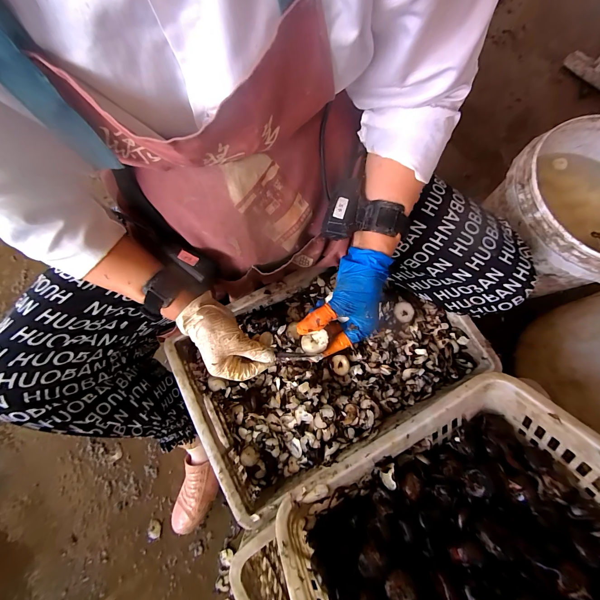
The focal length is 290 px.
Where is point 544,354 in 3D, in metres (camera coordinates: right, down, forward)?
(0.523, 0.116, 0.610)

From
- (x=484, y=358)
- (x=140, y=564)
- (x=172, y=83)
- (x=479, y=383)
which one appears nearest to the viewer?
(x=172, y=83)

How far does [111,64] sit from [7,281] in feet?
2.985

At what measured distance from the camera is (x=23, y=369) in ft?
1.117

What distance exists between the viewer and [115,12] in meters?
0.148

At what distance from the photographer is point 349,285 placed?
0.328 m

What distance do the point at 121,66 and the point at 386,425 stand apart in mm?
492

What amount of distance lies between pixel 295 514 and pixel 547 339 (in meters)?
0.624

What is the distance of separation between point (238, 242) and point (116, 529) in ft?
2.409

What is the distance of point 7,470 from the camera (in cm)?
67.8

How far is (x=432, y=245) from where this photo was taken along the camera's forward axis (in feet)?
1.319

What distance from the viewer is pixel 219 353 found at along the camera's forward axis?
13.72 inches

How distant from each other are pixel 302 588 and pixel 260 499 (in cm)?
17.7

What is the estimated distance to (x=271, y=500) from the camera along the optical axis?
41.9 cm

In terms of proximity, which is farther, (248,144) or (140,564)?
(140,564)

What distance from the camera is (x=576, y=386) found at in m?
0.530

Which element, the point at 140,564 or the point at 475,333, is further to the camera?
the point at 140,564

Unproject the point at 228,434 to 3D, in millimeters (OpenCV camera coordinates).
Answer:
(-124, 235, 498)

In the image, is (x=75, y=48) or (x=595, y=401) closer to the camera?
(x=75, y=48)

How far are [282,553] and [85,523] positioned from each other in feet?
1.987

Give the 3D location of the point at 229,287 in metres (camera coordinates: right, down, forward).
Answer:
(-0.104, -0.019, 0.418)

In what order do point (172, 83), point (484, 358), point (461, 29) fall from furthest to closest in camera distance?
point (484, 358) → point (461, 29) → point (172, 83)

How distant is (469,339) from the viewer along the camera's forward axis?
481mm
